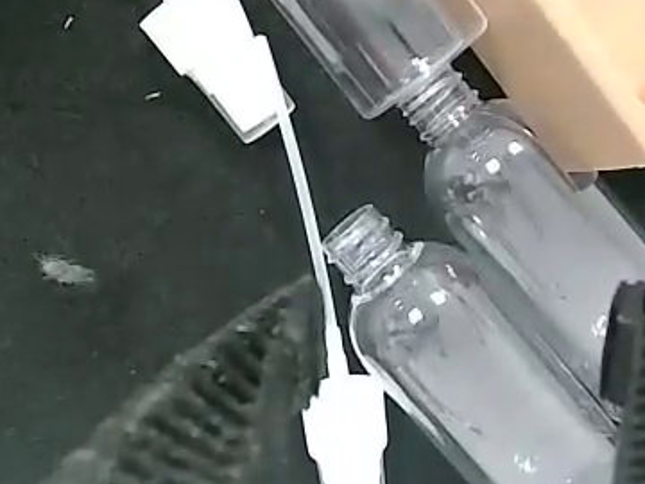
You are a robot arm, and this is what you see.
(1) What is the depth value of the surface at x=316, y=438?
Solution: 22.5 cm
(2) the depth at the surface at x=622, y=20?
Solution: 24.9 cm
(3) Tell me the distance from the viewpoint to the surface at x=416, y=276.
Solution: 21.2 cm
(4) distance from camera to the surface at x=167, y=38?
Solution: 20.6 cm
(5) What's the distance from my viewpoint to the surface at x=128, y=241?
Solution: 22.6 cm
(6) Report the point-to-point distance between the surface at x=416, y=276 and the surface at x=128, y=241.
Solution: 7.9 cm
